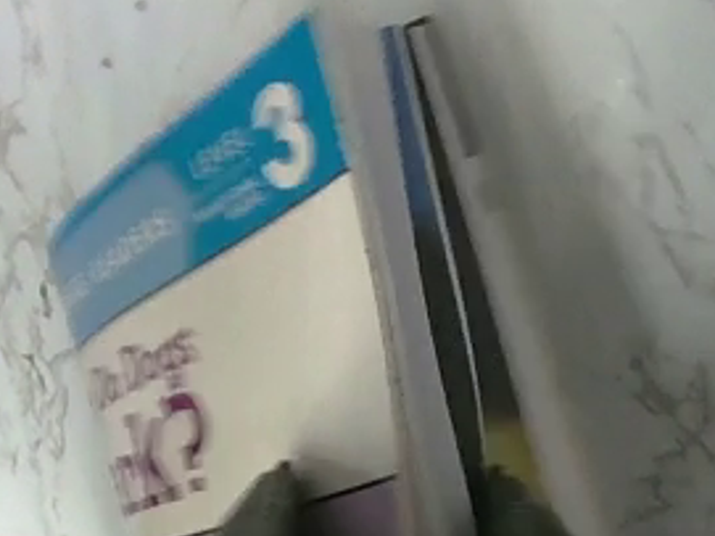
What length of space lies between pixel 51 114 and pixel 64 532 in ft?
0.464

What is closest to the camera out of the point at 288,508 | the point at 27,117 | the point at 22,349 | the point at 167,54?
the point at 288,508

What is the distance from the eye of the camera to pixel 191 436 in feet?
0.551

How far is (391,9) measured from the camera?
0.545 feet

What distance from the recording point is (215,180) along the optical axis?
0.503ft

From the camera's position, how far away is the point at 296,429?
14.8cm

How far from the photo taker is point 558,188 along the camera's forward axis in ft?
0.479

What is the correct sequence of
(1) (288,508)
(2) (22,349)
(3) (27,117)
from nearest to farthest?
(1) (288,508) < (3) (27,117) < (2) (22,349)

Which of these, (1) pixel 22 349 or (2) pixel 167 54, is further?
(1) pixel 22 349

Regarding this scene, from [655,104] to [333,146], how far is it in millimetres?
41

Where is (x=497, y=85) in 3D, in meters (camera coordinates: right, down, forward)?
(0.020, -0.026, 0.152)

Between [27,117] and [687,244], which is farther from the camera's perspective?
[27,117]

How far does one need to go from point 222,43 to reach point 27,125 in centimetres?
10.8

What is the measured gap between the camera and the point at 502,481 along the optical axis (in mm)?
137

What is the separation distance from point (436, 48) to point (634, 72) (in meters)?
0.037

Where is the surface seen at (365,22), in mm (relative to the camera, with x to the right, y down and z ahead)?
(1, -40, 172)

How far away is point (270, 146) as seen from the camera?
14.4 cm

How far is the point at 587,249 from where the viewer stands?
0.144 m

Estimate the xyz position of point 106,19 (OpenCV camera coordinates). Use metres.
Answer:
(-0.057, -0.056, 0.243)

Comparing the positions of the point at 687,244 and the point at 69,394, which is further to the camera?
the point at 69,394

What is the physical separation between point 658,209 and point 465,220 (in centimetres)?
3.4

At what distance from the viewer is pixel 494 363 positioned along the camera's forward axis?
6.25 inches

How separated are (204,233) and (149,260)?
1.6cm
